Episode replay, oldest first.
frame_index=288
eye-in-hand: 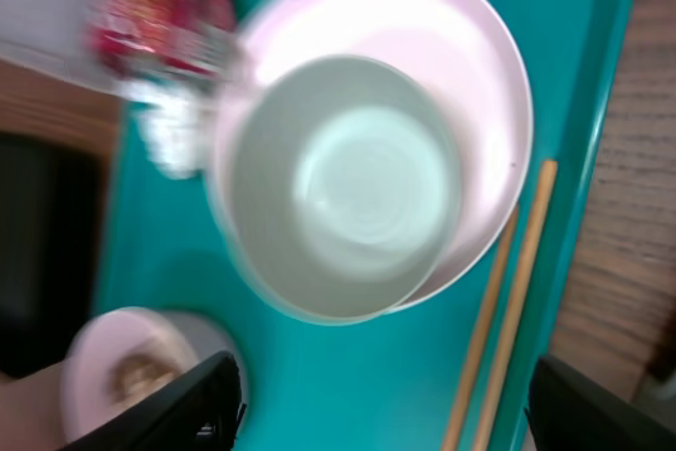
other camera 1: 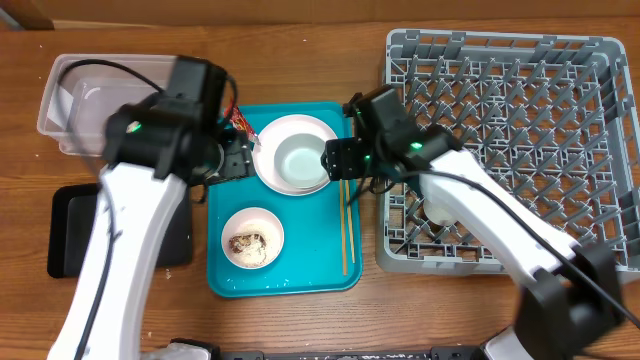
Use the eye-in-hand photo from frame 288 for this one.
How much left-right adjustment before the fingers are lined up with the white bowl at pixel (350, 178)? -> 1.9 cm to the left
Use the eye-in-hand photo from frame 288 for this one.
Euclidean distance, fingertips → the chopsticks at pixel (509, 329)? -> About 12.5 cm
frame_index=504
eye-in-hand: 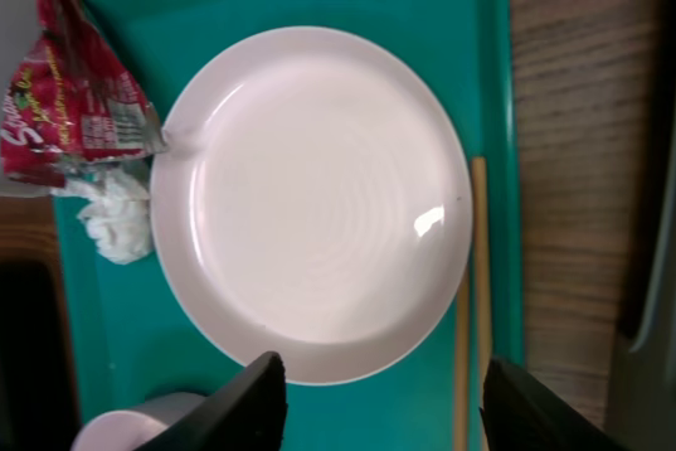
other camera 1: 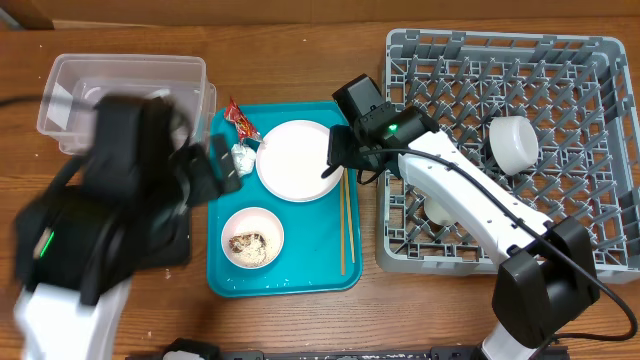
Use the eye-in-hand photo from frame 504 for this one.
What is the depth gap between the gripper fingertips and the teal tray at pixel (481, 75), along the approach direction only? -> About 13.6 cm
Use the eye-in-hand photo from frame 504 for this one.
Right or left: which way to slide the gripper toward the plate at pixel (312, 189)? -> Left
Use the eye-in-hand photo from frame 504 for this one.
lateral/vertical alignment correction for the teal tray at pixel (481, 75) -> 4.6 cm to the right, 5.5 cm up
